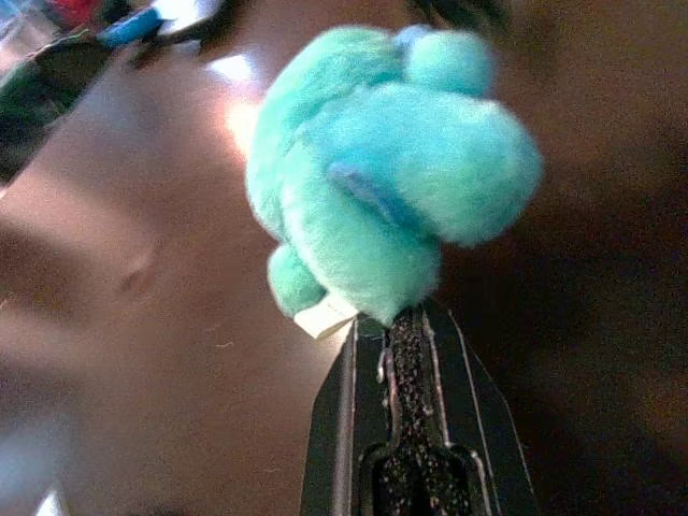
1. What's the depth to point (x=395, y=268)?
About 8.4 cm
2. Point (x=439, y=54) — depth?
About 9.7 cm
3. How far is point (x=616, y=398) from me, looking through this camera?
About 11.2 cm
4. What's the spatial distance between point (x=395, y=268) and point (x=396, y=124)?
About 2.9 cm
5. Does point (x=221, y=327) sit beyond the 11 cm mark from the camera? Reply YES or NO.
YES
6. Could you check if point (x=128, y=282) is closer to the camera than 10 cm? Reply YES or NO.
NO
